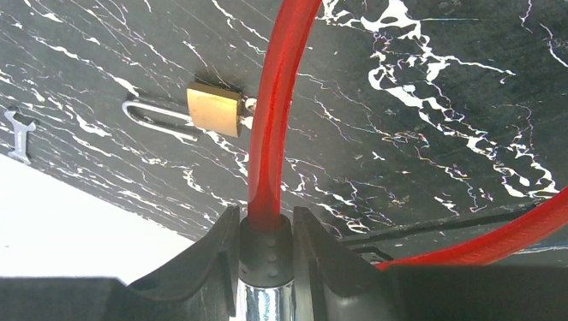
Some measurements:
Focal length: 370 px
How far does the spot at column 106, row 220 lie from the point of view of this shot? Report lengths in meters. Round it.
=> About 0.69 m
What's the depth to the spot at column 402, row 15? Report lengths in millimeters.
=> About 224 mm
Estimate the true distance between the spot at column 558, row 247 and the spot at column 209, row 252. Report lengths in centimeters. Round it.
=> About 45 cm
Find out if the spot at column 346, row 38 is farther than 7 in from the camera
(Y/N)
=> Y
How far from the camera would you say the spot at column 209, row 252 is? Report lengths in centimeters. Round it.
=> About 9 cm
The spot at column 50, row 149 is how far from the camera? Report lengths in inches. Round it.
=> About 21 in
